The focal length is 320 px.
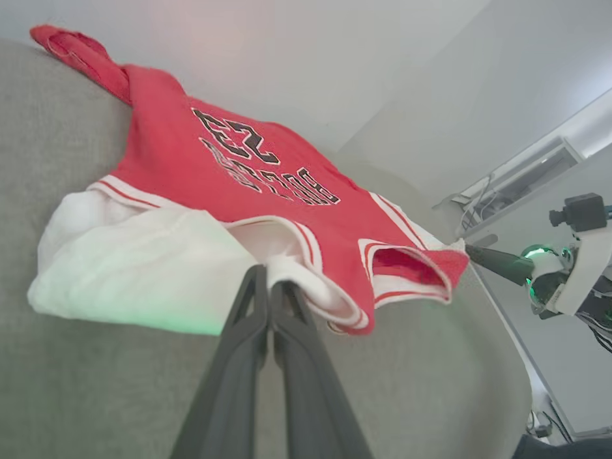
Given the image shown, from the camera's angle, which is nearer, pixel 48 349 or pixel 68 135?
pixel 48 349

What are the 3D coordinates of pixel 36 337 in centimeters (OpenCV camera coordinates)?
(-13.1, 5.2, 13.8)

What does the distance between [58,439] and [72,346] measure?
42mm

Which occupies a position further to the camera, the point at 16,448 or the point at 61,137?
the point at 61,137

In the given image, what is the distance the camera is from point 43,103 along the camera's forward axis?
22.4 cm

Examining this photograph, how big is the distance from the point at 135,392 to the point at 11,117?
0.204 meters

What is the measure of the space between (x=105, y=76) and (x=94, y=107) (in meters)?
0.040

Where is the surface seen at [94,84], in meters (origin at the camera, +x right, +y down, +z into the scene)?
(-0.192, -0.133, 0.276)

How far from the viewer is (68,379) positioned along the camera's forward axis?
0.453ft

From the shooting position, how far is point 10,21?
12.38 inches

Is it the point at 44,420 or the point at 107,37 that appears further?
the point at 107,37

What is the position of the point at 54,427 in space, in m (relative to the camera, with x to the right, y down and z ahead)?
(-0.112, 0.089, 0.125)

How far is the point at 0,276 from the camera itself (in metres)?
0.142

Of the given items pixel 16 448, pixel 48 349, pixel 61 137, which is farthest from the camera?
pixel 61 137

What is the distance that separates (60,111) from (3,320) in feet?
0.568

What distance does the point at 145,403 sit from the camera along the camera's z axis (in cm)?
15.5

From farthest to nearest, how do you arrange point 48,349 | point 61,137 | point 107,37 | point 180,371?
point 107,37
point 61,137
point 180,371
point 48,349

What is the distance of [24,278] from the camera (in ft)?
0.487

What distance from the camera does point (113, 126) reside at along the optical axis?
0.257 meters

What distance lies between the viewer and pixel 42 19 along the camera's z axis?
0.329 metres

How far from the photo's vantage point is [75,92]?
25.4cm

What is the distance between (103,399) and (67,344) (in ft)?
0.109
